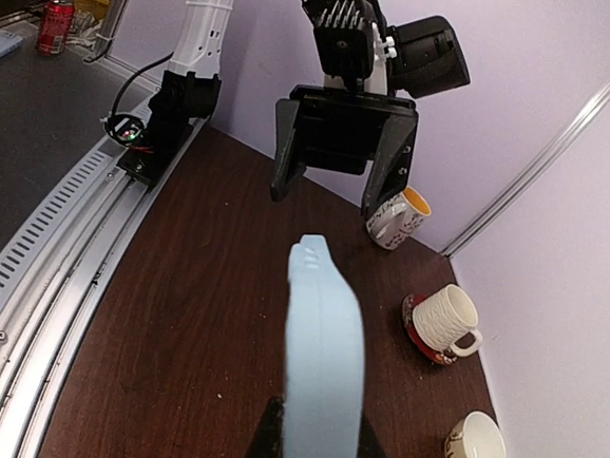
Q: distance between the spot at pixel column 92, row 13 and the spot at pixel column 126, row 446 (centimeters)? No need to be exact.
Approximately 90 cm.
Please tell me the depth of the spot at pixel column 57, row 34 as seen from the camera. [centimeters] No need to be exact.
Approximately 50 cm.
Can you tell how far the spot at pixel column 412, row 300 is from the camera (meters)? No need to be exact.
Approximately 0.65 m.
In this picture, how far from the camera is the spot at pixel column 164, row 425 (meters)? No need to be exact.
Approximately 0.29 m.
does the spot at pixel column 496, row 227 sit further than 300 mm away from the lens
Yes.
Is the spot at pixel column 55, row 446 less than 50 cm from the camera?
Yes.
